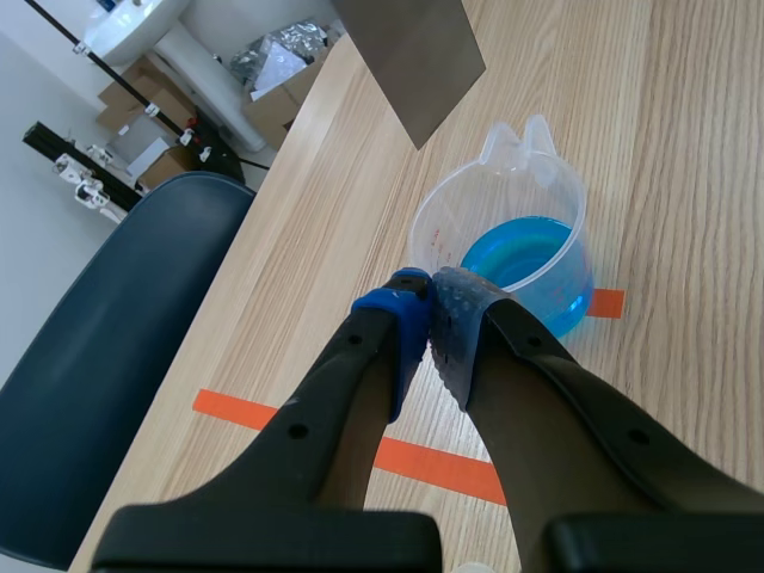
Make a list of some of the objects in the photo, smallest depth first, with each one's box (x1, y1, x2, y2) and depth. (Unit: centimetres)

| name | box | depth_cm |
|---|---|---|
| orange tape strip | [587, 289, 626, 319] | 27.3 |
| orange tape strip | [193, 389, 505, 505] | 27.3 |
| clear plastic measuring cup | [408, 116, 593, 337] | 29.1 |
| dark blue chair | [0, 172, 254, 569] | 47.6 |
| white pedestal sink | [84, 0, 265, 152] | 178.4 |
| cardboard box | [138, 146, 198, 190] | 202.6 |
| clear plastic bag | [229, 19, 327, 85] | 205.2 |
| cardboard box | [97, 57, 196, 134] | 206.2 |
| cardboard box | [242, 50, 328, 149] | 209.7 |

